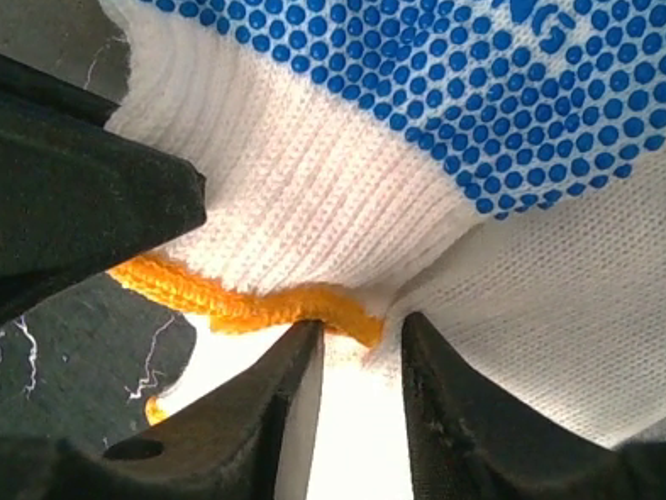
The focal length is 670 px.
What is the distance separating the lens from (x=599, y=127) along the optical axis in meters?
0.11

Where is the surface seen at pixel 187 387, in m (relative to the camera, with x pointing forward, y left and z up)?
(0.181, 0.039, -0.037)

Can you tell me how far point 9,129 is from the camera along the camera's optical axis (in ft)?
0.30

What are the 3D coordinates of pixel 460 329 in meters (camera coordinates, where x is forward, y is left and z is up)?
(0.139, -0.027, -0.017)

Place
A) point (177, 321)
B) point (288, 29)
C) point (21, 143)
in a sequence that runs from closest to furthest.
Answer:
point (21, 143), point (288, 29), point (177, 321)

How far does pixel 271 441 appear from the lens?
7.8cm

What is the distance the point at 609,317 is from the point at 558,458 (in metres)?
0.07

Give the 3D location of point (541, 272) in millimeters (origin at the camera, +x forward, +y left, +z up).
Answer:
(127, -41, -4)

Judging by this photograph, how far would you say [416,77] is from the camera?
0.382 ft

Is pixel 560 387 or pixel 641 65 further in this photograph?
pixel 560 387

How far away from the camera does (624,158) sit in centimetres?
11.0

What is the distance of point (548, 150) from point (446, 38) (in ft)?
0.09

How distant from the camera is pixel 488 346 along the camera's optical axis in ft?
0.46

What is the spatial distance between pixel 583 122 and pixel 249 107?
5.9cm

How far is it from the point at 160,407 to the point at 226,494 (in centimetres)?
15.0

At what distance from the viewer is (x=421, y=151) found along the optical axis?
0.393 feet

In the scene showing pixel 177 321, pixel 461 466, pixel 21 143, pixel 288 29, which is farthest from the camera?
pixel 177 321

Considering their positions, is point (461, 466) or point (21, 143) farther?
point (21, 143)

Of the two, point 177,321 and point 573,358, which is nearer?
point 573,358

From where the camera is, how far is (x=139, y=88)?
0.409ft

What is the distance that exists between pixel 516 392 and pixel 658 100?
67 mm

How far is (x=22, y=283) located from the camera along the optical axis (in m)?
0.10
